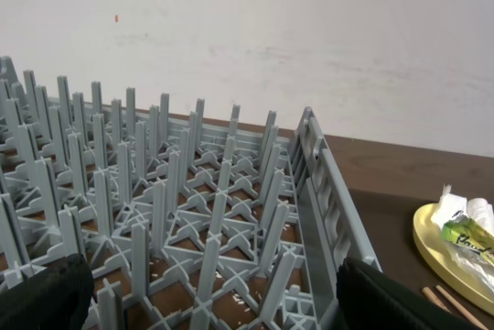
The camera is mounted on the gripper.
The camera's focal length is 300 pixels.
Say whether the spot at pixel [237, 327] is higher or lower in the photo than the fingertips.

lower

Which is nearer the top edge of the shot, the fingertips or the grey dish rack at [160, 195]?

the grey dish rack at [160, 195]

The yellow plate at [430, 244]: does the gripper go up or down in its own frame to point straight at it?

down

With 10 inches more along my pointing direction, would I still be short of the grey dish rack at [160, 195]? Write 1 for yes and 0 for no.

0

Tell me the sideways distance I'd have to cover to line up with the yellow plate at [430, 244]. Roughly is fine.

10 inches right

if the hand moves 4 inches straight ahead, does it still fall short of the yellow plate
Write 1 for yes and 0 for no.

1

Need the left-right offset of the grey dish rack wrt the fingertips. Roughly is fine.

2 inches left

